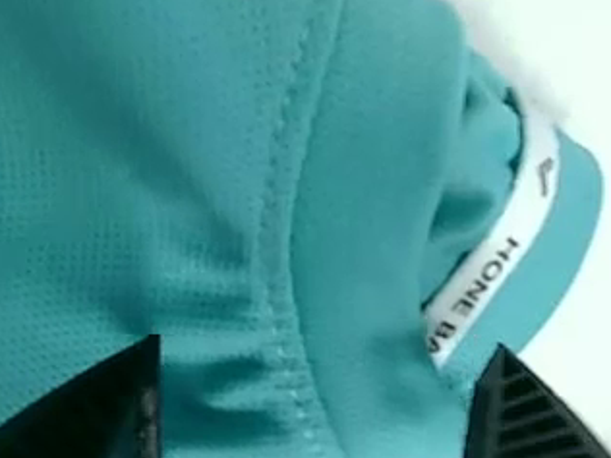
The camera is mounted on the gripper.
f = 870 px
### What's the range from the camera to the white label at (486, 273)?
149mm

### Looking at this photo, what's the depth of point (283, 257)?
136mm

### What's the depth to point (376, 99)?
136mm

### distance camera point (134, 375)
118mm

